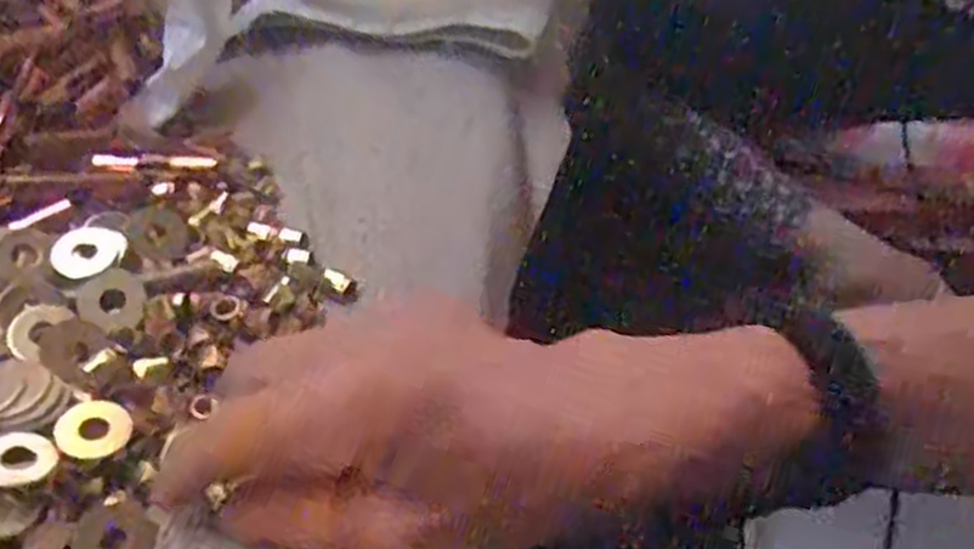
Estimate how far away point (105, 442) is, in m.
0.264
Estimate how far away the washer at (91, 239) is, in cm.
30.3
